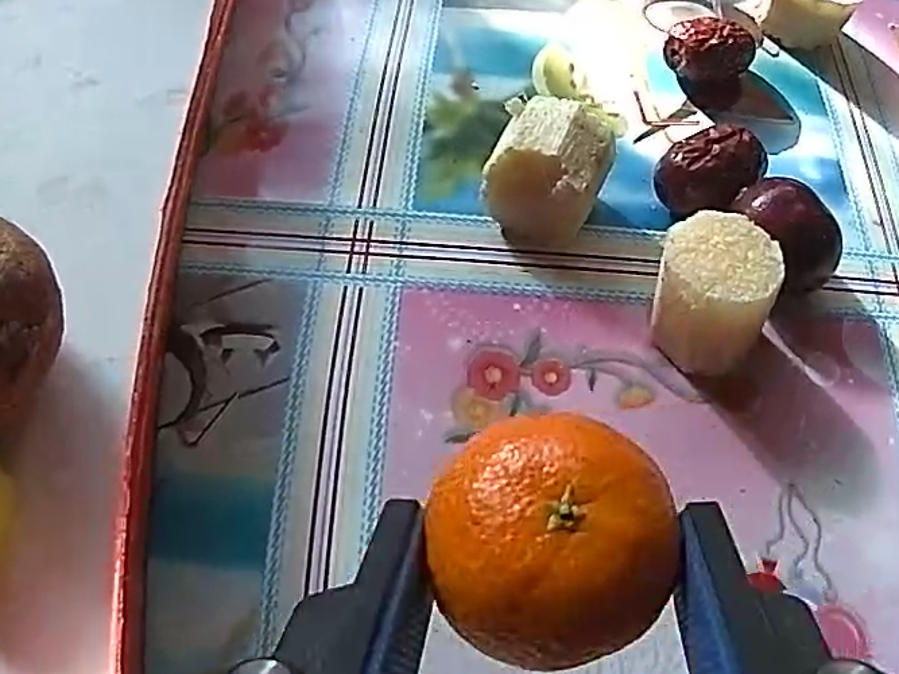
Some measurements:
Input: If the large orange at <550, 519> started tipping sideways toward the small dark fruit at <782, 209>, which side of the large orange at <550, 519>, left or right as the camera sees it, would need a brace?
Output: right
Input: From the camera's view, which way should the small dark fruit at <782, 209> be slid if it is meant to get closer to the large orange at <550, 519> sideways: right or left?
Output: left
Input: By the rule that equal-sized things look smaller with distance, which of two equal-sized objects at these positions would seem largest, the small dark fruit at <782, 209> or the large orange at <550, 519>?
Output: the large orange
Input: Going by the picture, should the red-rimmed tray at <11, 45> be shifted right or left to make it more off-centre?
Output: left
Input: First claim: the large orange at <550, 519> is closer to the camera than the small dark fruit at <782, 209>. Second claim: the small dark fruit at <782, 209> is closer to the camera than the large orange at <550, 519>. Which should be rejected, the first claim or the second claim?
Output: the second claim
